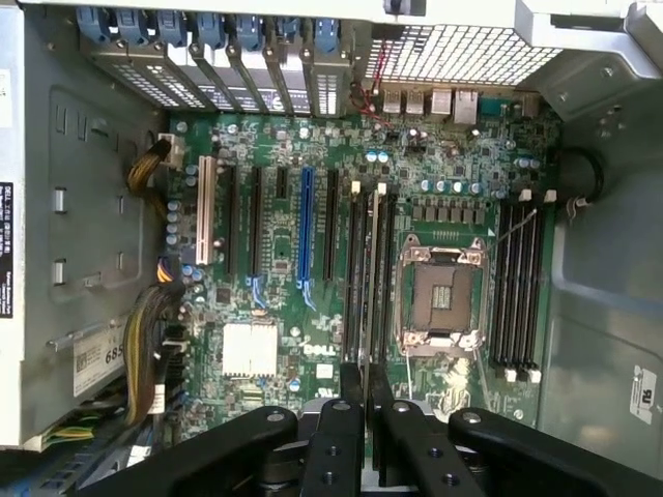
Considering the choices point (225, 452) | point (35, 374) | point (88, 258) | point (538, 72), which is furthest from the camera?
point (538, 72)

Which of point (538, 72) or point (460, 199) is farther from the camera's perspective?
point (460, 199)

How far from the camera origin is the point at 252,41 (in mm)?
212

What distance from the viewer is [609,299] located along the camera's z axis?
0.892 ft

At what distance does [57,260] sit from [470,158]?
0.298 metres

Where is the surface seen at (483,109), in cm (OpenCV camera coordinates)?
(12.2, -11.5, 32.3)

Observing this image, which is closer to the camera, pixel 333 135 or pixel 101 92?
pixel 101 92

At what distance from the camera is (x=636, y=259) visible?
9.91 inches

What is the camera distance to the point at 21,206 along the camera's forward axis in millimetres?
189

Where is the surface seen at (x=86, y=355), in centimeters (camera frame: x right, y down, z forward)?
(-15.0, 6.3, 24.9)

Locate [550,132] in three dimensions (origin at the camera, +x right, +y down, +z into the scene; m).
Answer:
(0.181, -0.100, 0.333)

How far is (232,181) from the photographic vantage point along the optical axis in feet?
1.073

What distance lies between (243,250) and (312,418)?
0.798 feet

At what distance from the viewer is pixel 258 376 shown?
1.124 feet

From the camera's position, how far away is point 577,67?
0.232 m

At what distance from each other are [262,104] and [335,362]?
21.6cm

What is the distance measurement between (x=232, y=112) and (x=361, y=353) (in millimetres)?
225

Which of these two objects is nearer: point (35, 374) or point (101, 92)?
point (35, 374)

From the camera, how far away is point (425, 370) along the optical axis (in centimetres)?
34.4

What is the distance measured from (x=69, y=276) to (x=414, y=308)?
0.807 ft

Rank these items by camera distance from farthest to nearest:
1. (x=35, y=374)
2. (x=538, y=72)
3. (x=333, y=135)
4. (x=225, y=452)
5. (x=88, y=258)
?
(x=333, y=135)
(x=538, y=72)
(x=88, y=258)
(x=35, y=374)
(x=225, y=452)

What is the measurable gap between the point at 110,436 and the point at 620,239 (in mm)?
374

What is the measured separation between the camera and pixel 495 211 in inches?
13.27
